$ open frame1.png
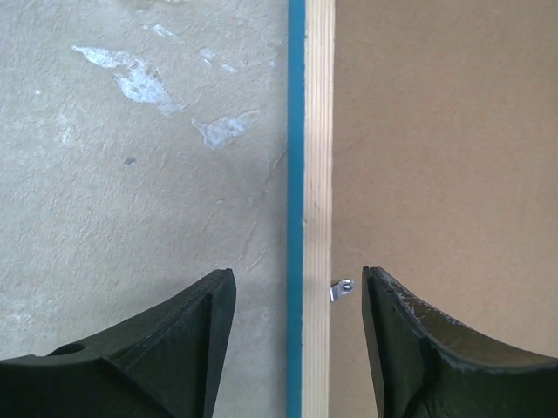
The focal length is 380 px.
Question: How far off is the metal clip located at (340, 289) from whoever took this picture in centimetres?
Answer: From where the picture was taken, the metal clip located at (340, 289) is about 19.7 centimetres away.

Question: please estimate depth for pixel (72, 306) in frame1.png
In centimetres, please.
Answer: Pixel (72, 306) in frame1.png sits 16.2 centimetres from the camera.

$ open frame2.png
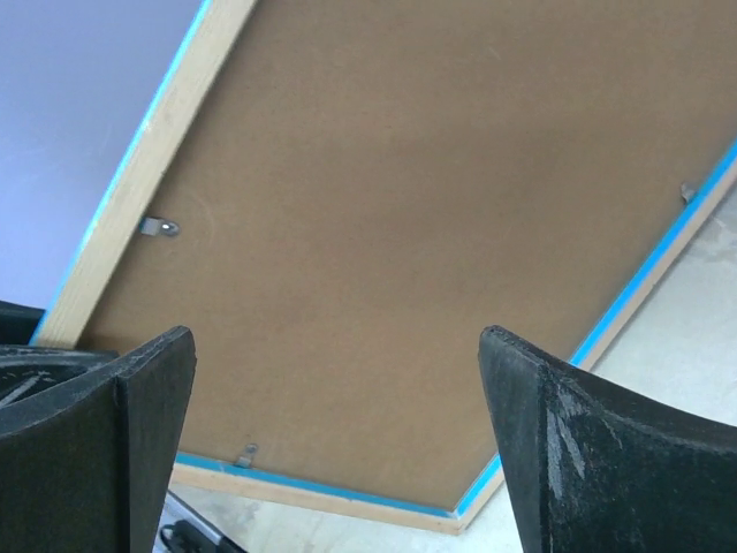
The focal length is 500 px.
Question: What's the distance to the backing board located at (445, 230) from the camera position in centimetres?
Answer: Seen from the camera, the backing board located at (445, 230) lies at a depth of 27.7 centimetres.

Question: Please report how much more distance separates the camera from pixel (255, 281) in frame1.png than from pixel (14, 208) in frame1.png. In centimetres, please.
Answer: The depth offset of pixel (255, 281) in frame1.png relative to pixel (14, 208) in frame1.png is 3.4 centimetres.

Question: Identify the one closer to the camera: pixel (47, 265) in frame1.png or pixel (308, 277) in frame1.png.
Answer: Looking at pixel (47, 265) in frame1.png and pixel (308, 277) in frame1.png, the camera sits closer to pixel (47, 265) in frame1.png.

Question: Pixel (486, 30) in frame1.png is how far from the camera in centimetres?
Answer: The distance from the camera to pixel (486, 30) in frame1.png is 21.0 centimetres.

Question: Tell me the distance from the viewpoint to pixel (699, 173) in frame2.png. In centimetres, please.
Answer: Measured from the camera, pixel (699, 173) in frame2.png is 34.8 centimetres away.

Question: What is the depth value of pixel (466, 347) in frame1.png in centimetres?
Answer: The camera sees pixel (466, 347) in frame1.png at a depth of 6.8 centimetres.

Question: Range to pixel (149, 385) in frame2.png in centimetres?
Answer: The distance between the lens and pixel (149, 385) in frame2.png is 11.1 centimetres.

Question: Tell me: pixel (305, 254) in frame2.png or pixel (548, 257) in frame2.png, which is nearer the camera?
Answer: Between pixel (305, 254) in frame2.png and pixel (548, 257) in frame2.png, the one more in the foreground is pixel (305, 254) in frame2.png.

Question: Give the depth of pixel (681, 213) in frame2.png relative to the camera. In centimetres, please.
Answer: The depth at pixel (681, 213) in frame2.png is 35.7 centimetres.

